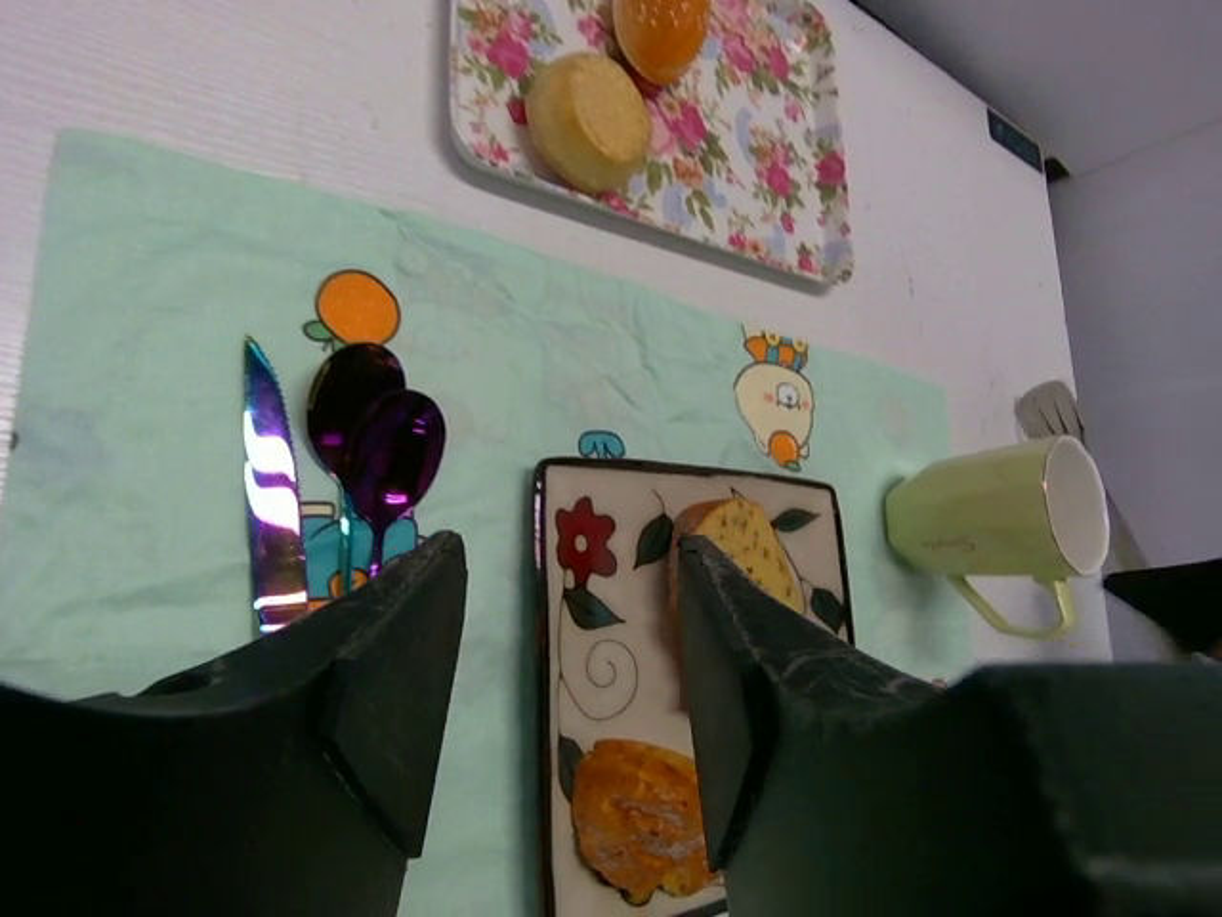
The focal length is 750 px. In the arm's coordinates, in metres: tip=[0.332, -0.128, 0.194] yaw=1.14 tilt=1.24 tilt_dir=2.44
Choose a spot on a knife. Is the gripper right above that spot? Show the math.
Knife: at (273, 505)
Where the gripper would land: (306, 604)
Offset right in the picture: about -0.017 m
Offset up in the picture: about 0.036 m
Picture right, in the arm's axes = (cos(yaw), sin(yaw)) = (cos(1.14), sin(1.14)) = (0.418, 0.909)
Picture up, in the arm's axes = (-sin(yaw), cos(yaw)) = (-0.909, 0.418)
Move = offset right * picture right + offset up * picture up = -0.017 * (0.418, 0.909) + 0.036 * (-0.909, 0.418) = (-0.040, 0.000) m
Target = tip + move = (0.332, -0.128) + (-0.040, 0.000) = (0.292, -0.128) m
Distance to move = sqrt((-0.040)^2 + 0.000^2) = 0.040 m
Lined up (within 0.02 m)? 0.040 >= 0.02, so no
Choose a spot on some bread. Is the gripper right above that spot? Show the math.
Bread: at (587, 115)
Where the gripper would land: (306, 604)
Offset right in the picture: about 0.091 m
Offset up in the picture: about 0.229 m
Picture right, in the arm's axes = (cos(yaw), sin(yaw)) = (cos(1.14), sin(1.14)) = (0.418, 0.909)
Picture up, in the arm's axes = (-sin(yaw), cos(yaw)) = (-0.909, 0.418)
Move = offset right * picture right + offset up * picture up = 0.091 * (0.418, 0.909) + 0.229 * (-0.909, 0.418) = (-0.170, 0.178) m
Target = tip + move = (0.332, -0.128) + (-0.170, 0.178) = (0.162, 0.050) m
Distance to move = sqrt((-0.170)^2 + 0.178^2) = 0.246 m
Lined up (within 0.02 m)? 0.246 >= 0.02, so no
